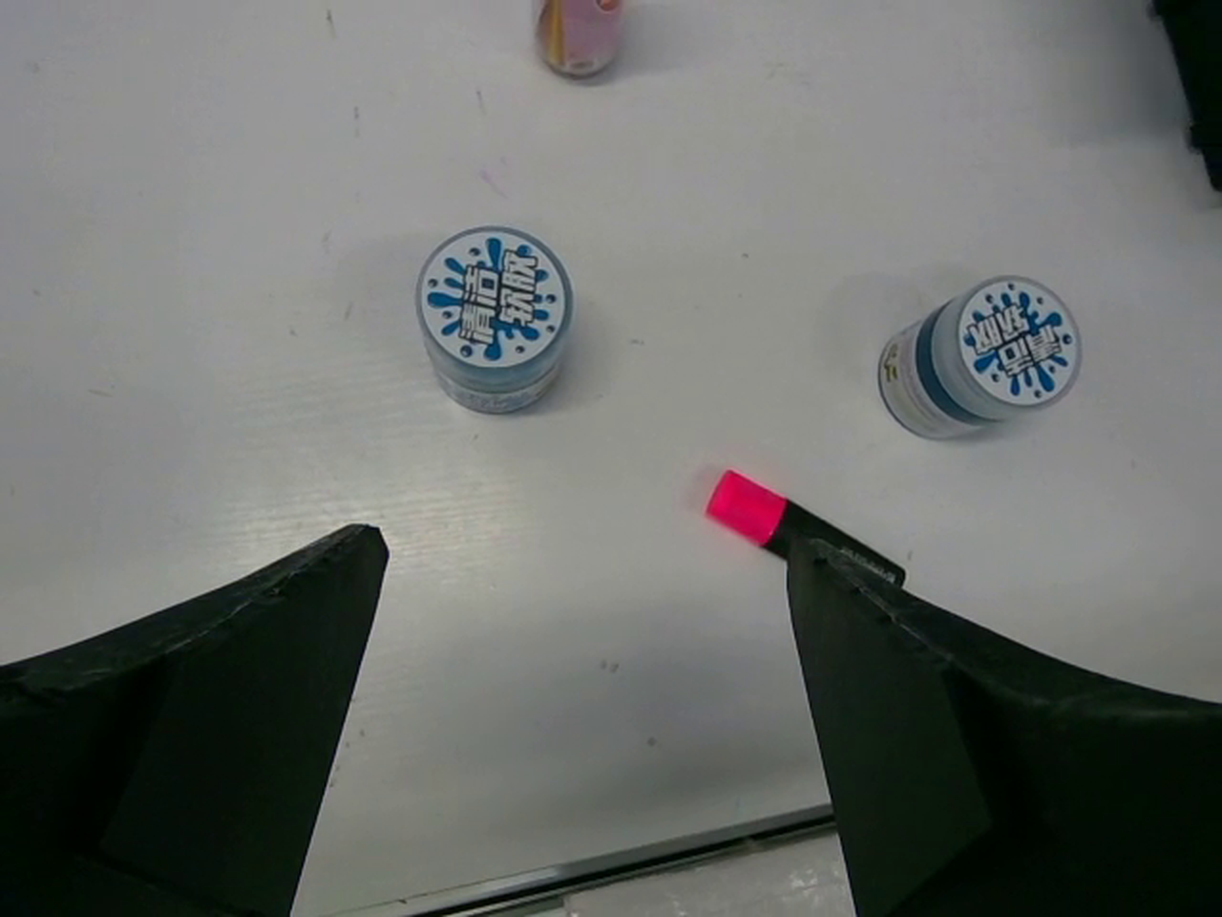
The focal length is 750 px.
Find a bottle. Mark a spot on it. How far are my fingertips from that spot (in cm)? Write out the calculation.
Where the fingertips would meet: pixel (580, 549), depth ~ 14.9 cm
Bottle: pixel (575, 29), depth ~ 36.2 cm
Ahead = object depth - fingertip depth = 36.2 - 14.9 = 21.3 cm
Right of the fingertips ~ -1.1 cm
Down from the fingertips ~ -22.9 cm
Total distance = sqrt(ahead**2 + right**2 + down**2) = sqrt(21.3**2 + (-1.1)**2 + (-22.9)**2) = 31.3 cm
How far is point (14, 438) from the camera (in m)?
0.333
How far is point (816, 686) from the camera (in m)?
0.128
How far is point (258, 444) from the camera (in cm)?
34.8
